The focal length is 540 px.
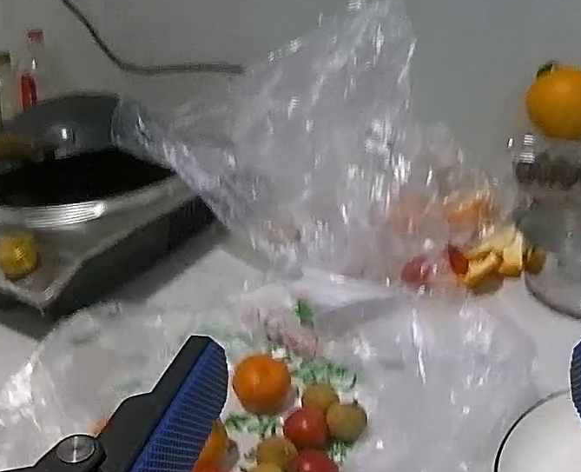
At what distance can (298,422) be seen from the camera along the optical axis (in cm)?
31.8

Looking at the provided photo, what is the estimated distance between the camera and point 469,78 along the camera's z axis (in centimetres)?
67.6

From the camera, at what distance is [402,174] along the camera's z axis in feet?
1.590

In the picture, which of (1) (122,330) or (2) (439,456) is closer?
(2) (439,456)

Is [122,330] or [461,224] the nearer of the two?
[122,330]

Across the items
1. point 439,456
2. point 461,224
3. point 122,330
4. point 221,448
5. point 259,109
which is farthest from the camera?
point 461,224

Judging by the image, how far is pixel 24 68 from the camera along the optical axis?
2.710 ft

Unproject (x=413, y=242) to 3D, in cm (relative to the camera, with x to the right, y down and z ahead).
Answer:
(11.2, 0.6, 48.3)

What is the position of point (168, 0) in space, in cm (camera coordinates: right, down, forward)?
(-20.8, -36.7, 78.8)

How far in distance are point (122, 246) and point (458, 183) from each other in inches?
14.03

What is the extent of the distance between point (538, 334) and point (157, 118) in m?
0.495

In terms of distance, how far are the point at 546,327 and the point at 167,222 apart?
39.0 cm

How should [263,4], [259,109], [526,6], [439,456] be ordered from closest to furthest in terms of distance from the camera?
[439,456] → [259,109] → [526,6] → [263,4]

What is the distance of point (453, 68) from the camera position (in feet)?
2.226

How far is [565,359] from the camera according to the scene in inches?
14.68

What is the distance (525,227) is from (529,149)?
18.0 centimetres

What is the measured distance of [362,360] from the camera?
0.372 metres

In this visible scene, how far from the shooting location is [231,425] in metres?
0.348

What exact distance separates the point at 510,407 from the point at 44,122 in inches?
23.87

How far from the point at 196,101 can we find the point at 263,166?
0.236 metres

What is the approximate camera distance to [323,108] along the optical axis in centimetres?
47.4

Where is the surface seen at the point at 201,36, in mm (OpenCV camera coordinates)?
(-148, -305, 791)

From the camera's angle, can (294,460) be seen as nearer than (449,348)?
Yes
